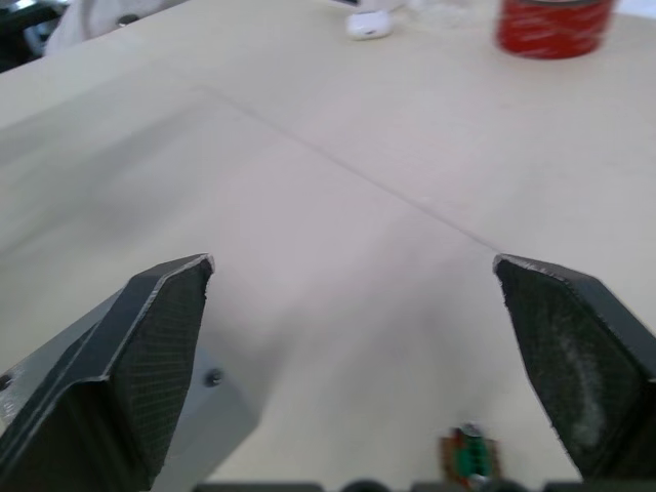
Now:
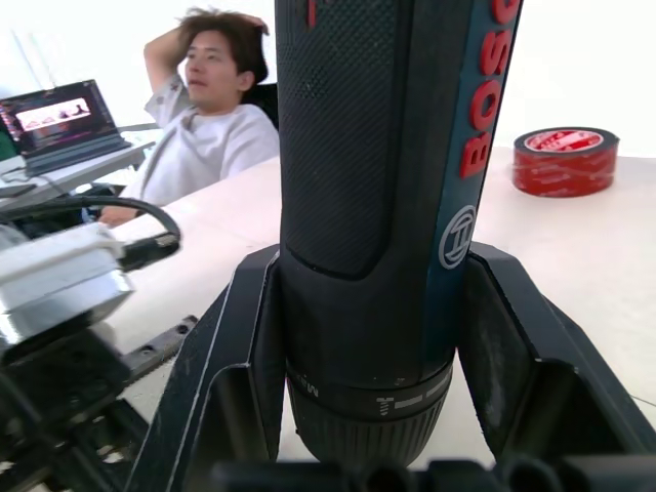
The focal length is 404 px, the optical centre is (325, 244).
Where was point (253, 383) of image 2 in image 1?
on the gripper
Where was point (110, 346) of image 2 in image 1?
out of view
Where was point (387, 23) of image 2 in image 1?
out of view
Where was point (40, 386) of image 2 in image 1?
out of view
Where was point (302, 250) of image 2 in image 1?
out of view
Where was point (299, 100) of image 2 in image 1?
moved
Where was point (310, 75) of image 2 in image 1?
moved
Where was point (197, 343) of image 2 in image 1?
on the gripper
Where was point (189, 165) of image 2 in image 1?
out of view
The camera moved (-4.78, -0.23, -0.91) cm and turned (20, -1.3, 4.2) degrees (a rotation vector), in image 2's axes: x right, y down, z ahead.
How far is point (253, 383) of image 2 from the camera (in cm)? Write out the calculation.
In image 1: it moves with the camera, so can't triangulate
Depth ≈ 6.0 cm
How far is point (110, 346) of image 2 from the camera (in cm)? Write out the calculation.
In image 1: out of view, so can't triangulate
Depth ≈ 13.2 cm
